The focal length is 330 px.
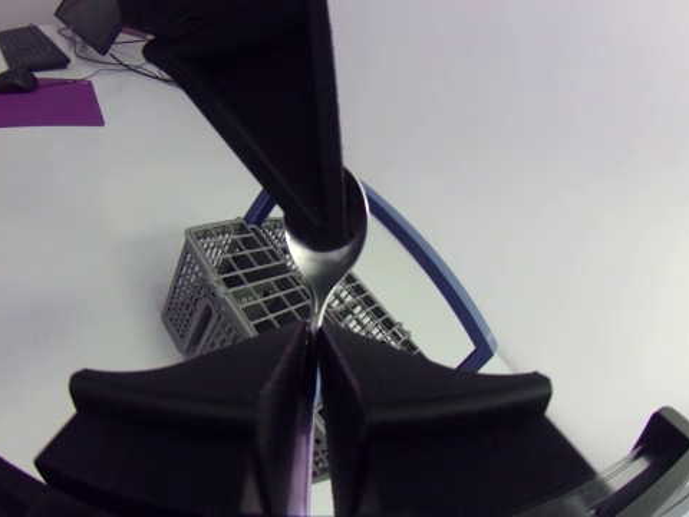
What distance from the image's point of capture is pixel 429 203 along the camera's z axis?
0.731 meters

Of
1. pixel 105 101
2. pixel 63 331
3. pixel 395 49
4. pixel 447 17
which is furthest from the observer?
pixel 395 49

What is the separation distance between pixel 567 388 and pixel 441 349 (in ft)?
1.286

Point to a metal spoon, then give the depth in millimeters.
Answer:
(332,256), 107 millimeters

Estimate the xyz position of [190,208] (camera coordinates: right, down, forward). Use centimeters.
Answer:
(-22.4, -7.1, 43.5)

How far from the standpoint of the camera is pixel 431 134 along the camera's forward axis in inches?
27.45

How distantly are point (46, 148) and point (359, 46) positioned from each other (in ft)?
2.520

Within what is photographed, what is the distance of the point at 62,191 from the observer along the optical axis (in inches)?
11.68

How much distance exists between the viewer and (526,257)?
63.0cm

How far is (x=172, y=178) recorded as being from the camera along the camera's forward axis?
1.500 feet

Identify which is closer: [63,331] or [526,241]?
[63,331]

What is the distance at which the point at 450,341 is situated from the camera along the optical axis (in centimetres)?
59.2

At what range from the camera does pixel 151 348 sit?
261 millimetres

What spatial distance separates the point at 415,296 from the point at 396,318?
11.0 cm

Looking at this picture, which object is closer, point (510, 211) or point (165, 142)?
point (165, 142)

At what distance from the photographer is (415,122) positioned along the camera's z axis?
0.712m

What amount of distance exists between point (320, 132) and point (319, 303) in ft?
0.176

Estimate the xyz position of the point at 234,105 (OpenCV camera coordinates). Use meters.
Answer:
(-0.032, -0.045, 0.084)
